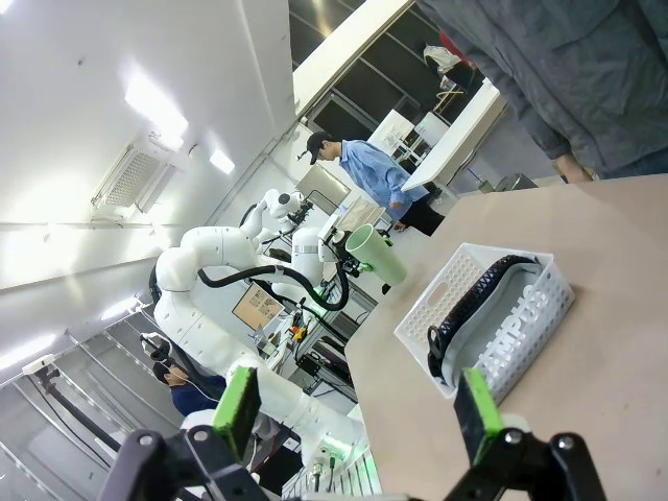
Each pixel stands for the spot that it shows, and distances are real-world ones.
How far would I have to move to get from the spot at pixel x=42, y=278 to the spot at pixel x=85, y=243 in a straight line?

0.48m

What's the range from the camera to the spot at pixel x=42, y=278?

2.26m

Depth of the spot at pixel x=359, y=33 from the viewer?

4.96m

Who's closer to the camera, the spot at pixel x=263, y=128 or the spot at pixel x=596, y=219?

the spot at pixel x=596, y=219

Does the spot at pixel x=85, y=243 appear closer to the camera than the spot at pixel x=193, y=221 in this picture?

yes

what is distance between the spot at pixel x=596, y=219 and the spot at pixel x=193, y=221

4.91m

What's the camera depth reading for the spot at pixel x=495, y=32?

0.45m

What is the true 3D distance from the spot at pixel x=263, y=128 to the spot at pixel x=359, y=33?

2.10m

